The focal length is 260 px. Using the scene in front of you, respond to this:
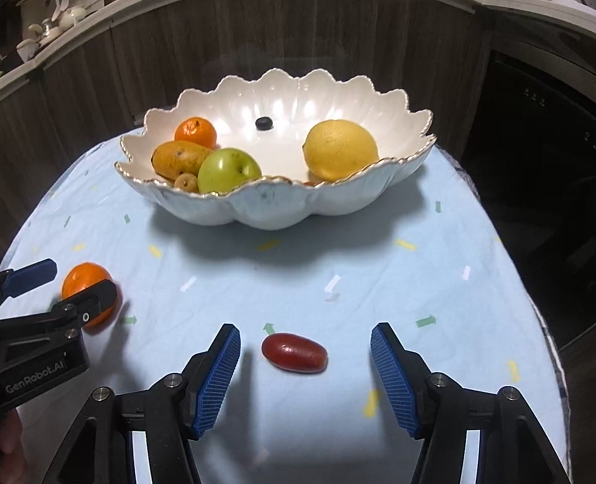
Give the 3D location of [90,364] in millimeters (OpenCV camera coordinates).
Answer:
(-141, 79, 122)

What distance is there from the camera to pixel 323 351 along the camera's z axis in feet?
0.403

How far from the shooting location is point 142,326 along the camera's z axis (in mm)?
144

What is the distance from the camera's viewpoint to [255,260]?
17.9 cm

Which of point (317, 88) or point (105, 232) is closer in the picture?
point (105, 232)

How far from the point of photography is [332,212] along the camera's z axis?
0.165 metres

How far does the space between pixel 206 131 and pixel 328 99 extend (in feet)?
0.509

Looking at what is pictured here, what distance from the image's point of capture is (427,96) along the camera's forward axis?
1.856 feet

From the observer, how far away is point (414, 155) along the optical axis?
0.153 m

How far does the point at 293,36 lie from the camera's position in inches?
19.03

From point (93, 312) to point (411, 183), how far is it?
267mm

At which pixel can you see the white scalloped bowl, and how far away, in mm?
(276, 208), 138 mm

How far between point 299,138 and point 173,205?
0.188m

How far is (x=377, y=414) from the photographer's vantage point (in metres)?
0.107

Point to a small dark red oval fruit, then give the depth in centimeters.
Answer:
(295, 352), 12.0 centimeters

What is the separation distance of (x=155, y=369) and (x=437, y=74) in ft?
2.557

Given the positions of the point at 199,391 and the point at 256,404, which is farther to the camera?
the point at 256,404

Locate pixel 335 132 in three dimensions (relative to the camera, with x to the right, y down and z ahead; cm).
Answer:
(2.8, -8.4, 18.8)
